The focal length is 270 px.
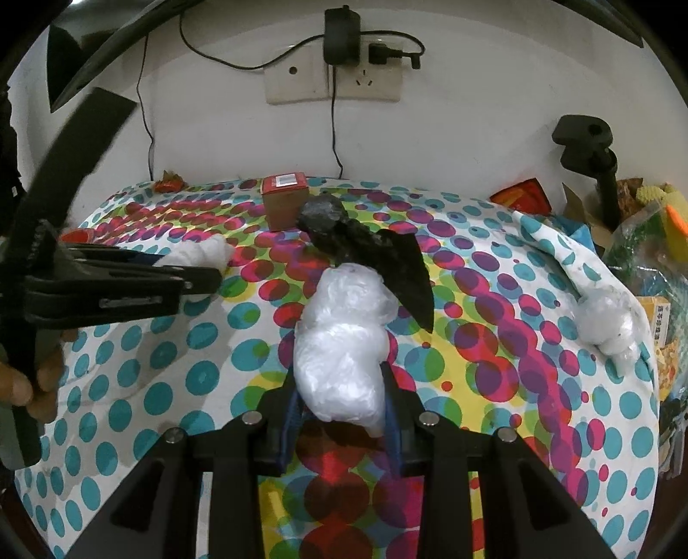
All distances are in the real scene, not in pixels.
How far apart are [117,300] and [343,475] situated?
12.8cm

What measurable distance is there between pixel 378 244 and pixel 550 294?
16.8 centimetres

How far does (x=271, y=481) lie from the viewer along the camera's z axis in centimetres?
10.4

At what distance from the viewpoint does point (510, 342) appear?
151 millimetres

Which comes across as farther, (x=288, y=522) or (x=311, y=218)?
(x=311, y=218)

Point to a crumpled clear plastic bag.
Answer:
(344, 344)

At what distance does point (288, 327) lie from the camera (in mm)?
171

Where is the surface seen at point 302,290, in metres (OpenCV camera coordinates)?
(-0.027, -0.005, 0.194)

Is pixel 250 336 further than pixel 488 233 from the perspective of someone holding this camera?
No

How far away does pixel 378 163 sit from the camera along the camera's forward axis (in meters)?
0.310

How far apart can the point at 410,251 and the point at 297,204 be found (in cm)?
14.1

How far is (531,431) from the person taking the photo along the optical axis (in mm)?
107

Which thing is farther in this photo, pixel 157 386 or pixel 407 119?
pixel 407 119

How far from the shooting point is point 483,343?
154 mm

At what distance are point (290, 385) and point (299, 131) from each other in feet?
1.078

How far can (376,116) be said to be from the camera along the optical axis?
0.265 m

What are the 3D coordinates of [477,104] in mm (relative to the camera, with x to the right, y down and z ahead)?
(162, -226, 217)

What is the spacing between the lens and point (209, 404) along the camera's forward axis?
13.2 centimetres
